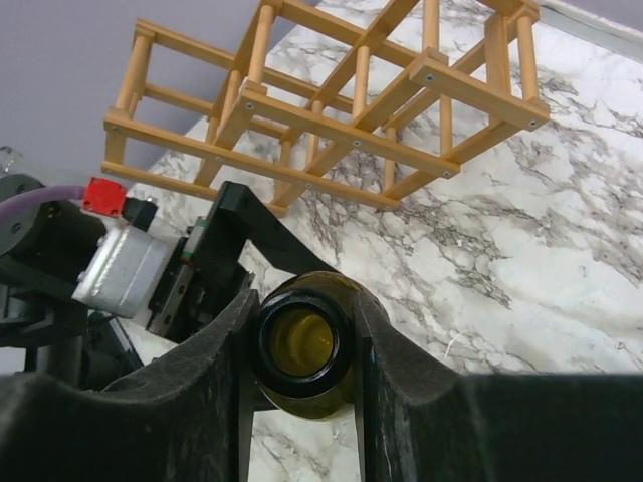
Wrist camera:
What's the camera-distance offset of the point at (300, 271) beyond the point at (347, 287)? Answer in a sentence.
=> Subtracting the depth of the point at (347, 287) from that of the point at (300, 271) gives 6.9 inches.
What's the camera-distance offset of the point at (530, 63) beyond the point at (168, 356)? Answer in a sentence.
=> Subtracting the depth of the point at (168, 356) from that of the point at (530, 63) gives 11.3 inches.
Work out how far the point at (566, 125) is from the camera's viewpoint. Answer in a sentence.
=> From where the picture was taken, the point at (566, 125) is about 20.2 inches away.
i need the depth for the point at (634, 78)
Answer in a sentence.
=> The distance between the camera and the point at (634, 78) comes out to 19.9 inches.
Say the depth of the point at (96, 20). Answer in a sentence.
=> The point at (96, 20) appears at a camera distance of 22.9 inches.
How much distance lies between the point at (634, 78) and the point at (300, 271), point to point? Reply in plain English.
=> Straight-line distance, the point at (634, 78) to the point at (300, 271): 18.6 inches.
